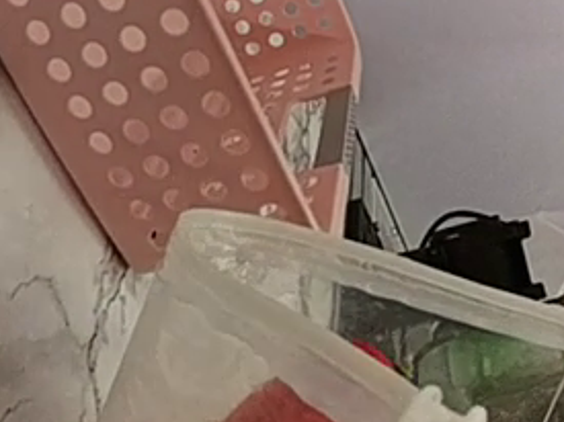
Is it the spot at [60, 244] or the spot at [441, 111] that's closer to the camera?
spot at [60, 244]
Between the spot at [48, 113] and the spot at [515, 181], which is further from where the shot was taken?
spot at [515, 181]
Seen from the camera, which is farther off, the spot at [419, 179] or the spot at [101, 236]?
spot at [419, 179]
